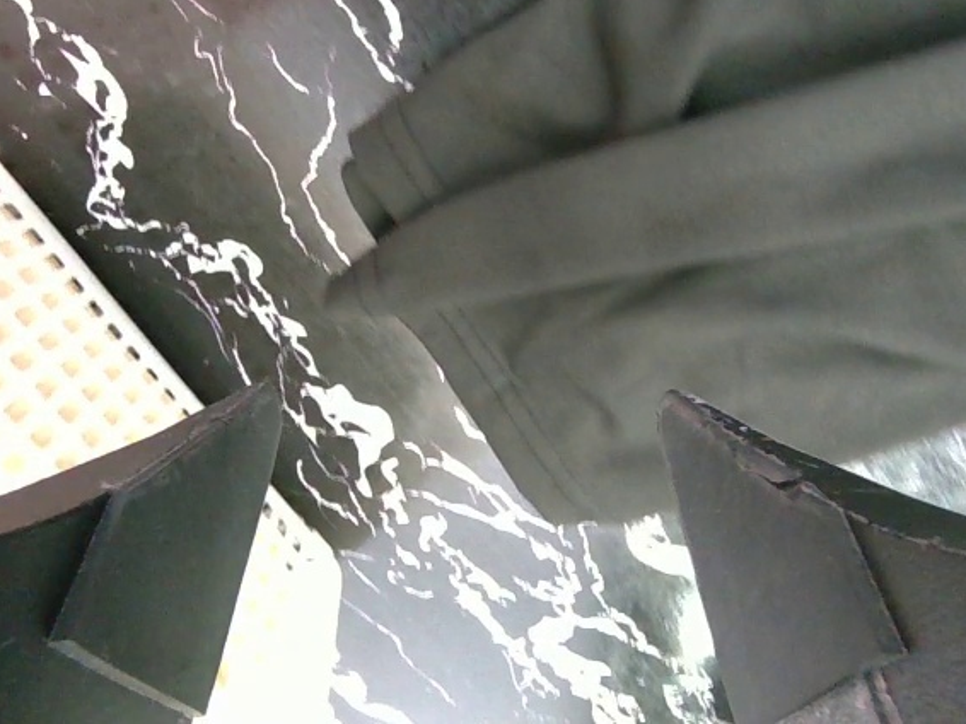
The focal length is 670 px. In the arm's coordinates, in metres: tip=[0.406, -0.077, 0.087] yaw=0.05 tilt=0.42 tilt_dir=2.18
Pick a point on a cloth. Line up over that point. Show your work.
Cloth: at (722, 176)
Going straight down, the gripper lands at: (515, 293)
Error right in the image ≈ 0.050 m
Error up in the image ≈ 0.044 m
Image right, in the arm's axes = (cos(yaw), sin(yaw)) = (cos(0.05), sin(0.05)) = (0.999, 0.050)
Image up, in the arm's axes = (-sin(yaw), cos(yaw)) = (-0.050, 0.999)
Move = error right · image right + error up · image up = 0.050 · (0.999, 0.050) + 0.044 · (-0.050, 0.999) = (0.048, 0.046) m
New position = tip + move = (0.406, -0.077) + (0.048, 0.046) = (0.454, -0.031) m
Length of the move = √(0.048² + 0.046²) = 0.066 m
Lined up before the move (within 0.02 m)? 0.066 ≥ 0.02, so no
